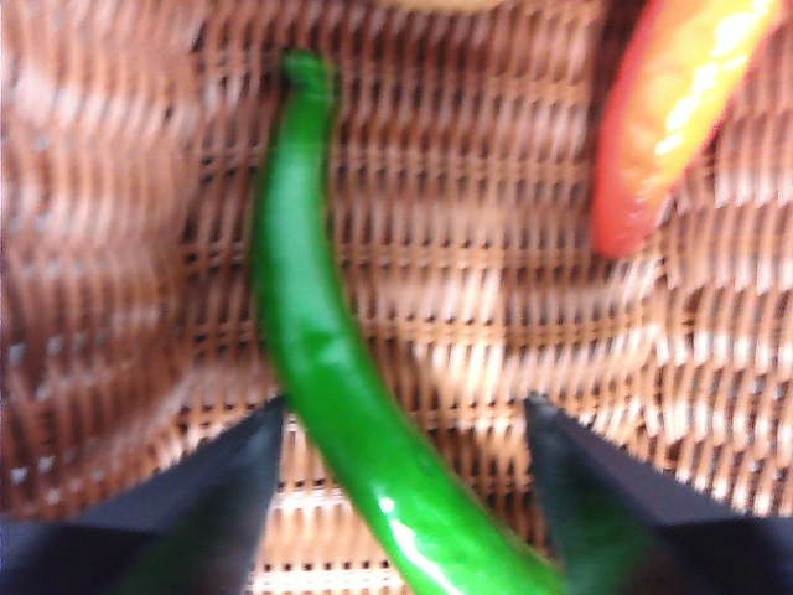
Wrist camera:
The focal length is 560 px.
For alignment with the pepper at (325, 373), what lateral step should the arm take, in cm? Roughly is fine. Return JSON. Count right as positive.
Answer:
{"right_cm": -2}
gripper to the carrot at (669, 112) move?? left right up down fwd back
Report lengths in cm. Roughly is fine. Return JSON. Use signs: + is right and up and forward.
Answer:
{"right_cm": 6, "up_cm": 7, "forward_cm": 2}
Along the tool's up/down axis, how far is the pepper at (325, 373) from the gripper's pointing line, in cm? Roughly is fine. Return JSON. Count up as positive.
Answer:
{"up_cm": 1}
